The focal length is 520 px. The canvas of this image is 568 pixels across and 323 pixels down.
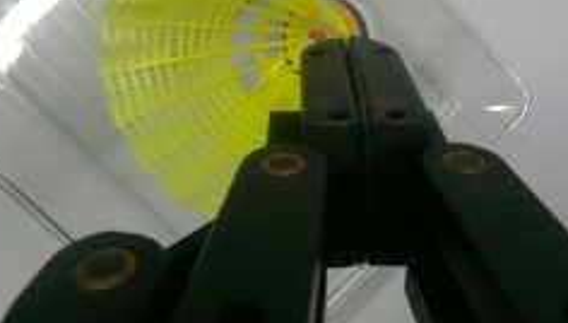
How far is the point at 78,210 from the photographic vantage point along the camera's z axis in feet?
0.859

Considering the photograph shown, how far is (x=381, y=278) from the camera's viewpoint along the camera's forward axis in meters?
0.273

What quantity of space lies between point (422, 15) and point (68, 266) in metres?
0.231

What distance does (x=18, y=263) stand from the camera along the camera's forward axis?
10.41 inches

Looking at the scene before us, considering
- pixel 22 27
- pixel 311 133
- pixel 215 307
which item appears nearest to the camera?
pixel 215 307

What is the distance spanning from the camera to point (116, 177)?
26.0cm

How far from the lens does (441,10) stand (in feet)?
0.837

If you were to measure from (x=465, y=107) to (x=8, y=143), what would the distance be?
22.5cm

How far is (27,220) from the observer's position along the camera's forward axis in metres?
0.262

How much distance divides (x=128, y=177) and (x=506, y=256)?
0.736 ft

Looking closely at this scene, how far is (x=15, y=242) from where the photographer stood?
0.862ft

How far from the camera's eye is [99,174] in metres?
0.260

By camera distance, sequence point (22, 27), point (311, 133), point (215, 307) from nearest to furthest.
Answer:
point (215, 307) → point (311, 133) → point (22, 27)

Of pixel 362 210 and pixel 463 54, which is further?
pixel 463 54

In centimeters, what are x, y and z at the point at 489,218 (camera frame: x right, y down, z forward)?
(2.7, 0.7, 6.7)

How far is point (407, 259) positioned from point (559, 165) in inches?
8.45

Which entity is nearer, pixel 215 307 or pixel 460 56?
pixel 215 307

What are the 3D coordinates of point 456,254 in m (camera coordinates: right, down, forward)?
(0.023, 0.012, 0.069)

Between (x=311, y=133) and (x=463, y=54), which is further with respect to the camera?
(x=463, y=54)

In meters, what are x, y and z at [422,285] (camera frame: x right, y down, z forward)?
(0.023, 0.020, 0.086)

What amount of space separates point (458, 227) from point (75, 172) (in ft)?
0.747

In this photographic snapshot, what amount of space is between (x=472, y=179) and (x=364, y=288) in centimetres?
20.7

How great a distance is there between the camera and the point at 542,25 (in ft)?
0.846
